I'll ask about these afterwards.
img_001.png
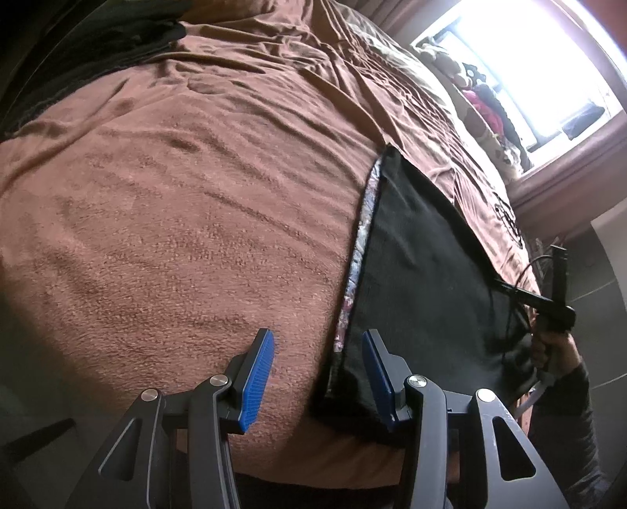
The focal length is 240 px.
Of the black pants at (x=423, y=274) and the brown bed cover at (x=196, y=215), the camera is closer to the brown bed cover.
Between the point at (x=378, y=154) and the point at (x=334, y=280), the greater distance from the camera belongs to the point at (x=378, y=154).
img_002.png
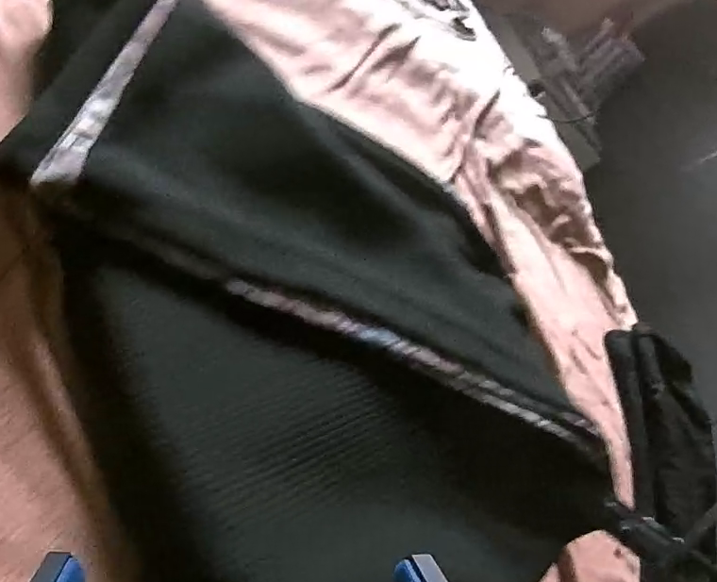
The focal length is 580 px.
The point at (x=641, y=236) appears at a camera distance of 160.2cm.
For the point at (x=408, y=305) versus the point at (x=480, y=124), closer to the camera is the point at (x=408, y=305).
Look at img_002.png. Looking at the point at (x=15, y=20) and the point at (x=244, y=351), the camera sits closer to the point at (x=244, y=351).
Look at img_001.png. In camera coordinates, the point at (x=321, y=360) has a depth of 14.0cm.
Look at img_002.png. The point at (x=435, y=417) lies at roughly 21.5cm from the camera.
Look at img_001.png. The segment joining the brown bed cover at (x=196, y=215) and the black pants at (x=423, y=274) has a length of 20.6cm.
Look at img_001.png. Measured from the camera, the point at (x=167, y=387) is 8.7cm away.
